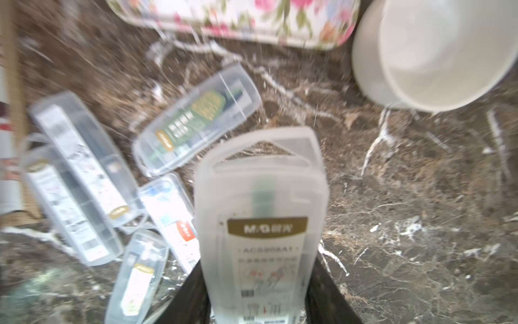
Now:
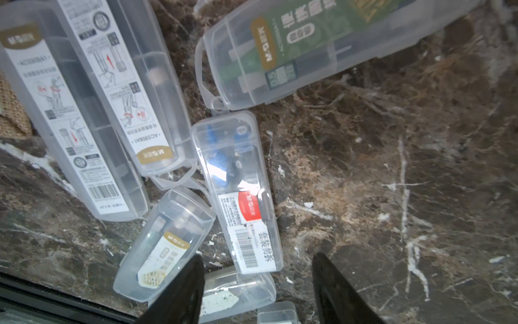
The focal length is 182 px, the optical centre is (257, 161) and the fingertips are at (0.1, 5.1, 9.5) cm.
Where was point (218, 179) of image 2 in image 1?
[161, 218]
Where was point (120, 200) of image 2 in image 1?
[102, 247]
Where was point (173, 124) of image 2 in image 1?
[127, 191]
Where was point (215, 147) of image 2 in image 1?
[154, 199]
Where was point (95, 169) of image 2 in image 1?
[84, 230]
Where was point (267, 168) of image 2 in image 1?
[194, 202]
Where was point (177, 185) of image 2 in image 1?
[138, 229]
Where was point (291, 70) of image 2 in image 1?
[186, 146]
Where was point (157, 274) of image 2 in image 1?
[135, 301]
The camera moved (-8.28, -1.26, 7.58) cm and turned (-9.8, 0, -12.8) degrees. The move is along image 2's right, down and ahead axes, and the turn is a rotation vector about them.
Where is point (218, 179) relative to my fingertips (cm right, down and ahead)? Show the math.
In image 1: (161, 218)
Lens distortion: small
Corrected for the turn = (161, 218) rotated by (9.8, 0, 12.8) degrees = (157, 164)
Parallax in x = 157 - 218 = -61 px
Pixels from centre = 157 - 257 = -100 px
Depth = (focal length · move right - pixels from centre · move ahead) / parallax = (182 · (-8.28) - (-100) · 7.58) / (-61) = (-1506.96 - (-758)) / (-61) = -748.96 / (-61) = 12.3 cm
Right of the camera = (x - centre x) · depth / focal length = (218 - 257) · 12.3 / 182 = -2.6 cm
Down from the camera = (y - centre y) · depth / focal length = (179 - 161) · 12.3 / 182 = 1.2 cm
From the fingertips = (right, down, depth) - fingertips = (-2.6, 1.2, 12.3) - (0.1, 5.1, 9.5) = (-2.7, -3.9, 2.8) cm
Between the fingers? no
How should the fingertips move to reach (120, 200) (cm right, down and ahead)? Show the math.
In image 1: (102, 247)
Lens distortion: small
Corrected for the turn = (102, 247) rotated by (9.8, 0, 12.8) degrees = (98, 178)
Parallax in x = 98 - 120 = -22 px
Pixels from centre = 98 - 257 = -159 px
Depth = (focal length · move right - pixels from centre · move ahead) / parallax = (182 · (-8.28) - (-159) · 7.58) / (-22) = (-1506.96 - (-1205.22)) / (-22) = -301.74 / (-22) = 13.7 cm
Right of the camera ≈ -10.4 cm
Down from the camera ≈ 2.7 cm
From the fingertips = (right, down, depth) - fingertips = (-10.4, 2.7, 13.7) - (0.1, 5.1, 9.5) = (-10.5, -2.4, 4.2) cm
Between the fingers? no
